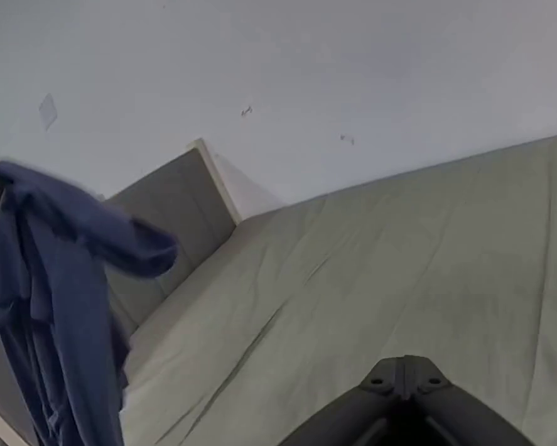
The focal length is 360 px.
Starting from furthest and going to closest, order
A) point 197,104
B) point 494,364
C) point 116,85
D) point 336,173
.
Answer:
point 116,85, point 197,104, point 336,173, point 494,364

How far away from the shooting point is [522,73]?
80.5cm

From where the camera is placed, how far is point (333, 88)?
1.112m

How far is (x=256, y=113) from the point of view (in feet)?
4.221

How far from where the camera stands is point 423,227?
73.5 centimetres

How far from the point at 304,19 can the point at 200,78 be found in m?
0.482

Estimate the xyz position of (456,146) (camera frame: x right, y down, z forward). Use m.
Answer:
(0.550, -0.249, 1.007)

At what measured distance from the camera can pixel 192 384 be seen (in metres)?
0.642

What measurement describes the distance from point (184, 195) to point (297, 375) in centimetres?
93.1

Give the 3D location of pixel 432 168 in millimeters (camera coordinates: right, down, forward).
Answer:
(475, -175, 1032)

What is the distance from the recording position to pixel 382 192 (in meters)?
1.043

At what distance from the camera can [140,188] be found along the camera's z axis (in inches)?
46.03

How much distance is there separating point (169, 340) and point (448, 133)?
3.264 ft

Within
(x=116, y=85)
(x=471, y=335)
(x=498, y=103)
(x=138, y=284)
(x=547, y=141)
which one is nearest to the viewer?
(x=471, y=335)

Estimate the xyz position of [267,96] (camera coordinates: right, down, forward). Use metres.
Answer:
(-0.057, -0.443, 1.235)

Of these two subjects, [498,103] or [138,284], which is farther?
[138,284]

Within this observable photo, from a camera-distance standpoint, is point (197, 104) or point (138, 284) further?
point (197, 104)

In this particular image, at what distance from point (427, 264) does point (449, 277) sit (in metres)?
0.069

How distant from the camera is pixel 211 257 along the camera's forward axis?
1.268 metres

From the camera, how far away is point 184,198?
1.315 m

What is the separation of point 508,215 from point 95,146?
6.335 feet

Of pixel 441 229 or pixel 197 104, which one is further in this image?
pixel 197 104

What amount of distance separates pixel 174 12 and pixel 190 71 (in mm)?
250
